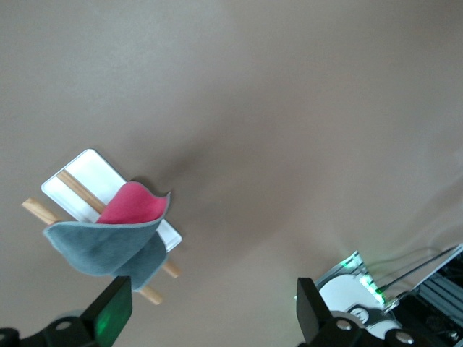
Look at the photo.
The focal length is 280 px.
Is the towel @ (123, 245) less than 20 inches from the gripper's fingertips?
Yes
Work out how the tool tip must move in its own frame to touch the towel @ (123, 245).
5.7 inches to the left / 2.1 inches down / 8.8 inches forward
